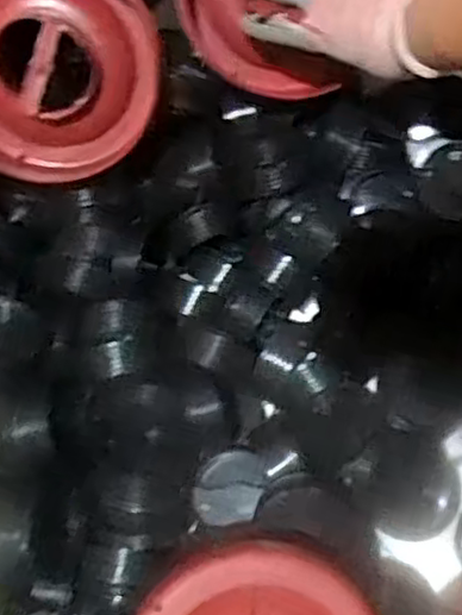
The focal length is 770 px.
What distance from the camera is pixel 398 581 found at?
0.530m

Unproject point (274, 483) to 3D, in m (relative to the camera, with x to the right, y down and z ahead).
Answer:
(0.031, 0.121, 0.526)

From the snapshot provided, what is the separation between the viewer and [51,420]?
53.1 cm

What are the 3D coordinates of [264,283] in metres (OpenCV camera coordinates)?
(0.027, -0.017, 0.582)

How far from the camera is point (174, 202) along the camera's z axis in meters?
0.627

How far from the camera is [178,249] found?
0.595 meters

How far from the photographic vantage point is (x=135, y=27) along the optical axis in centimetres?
57.5

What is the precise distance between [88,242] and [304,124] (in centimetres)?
19.9

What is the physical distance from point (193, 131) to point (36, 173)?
0.409ft

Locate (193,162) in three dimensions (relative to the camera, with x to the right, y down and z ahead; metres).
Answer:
(-0.027, -0.114, 0.621)

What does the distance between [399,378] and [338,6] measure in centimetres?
26.3

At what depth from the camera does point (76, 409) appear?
1.760 feet

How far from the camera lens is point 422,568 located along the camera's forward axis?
531mm

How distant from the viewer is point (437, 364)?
55.7 cm

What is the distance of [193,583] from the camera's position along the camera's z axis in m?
0.449
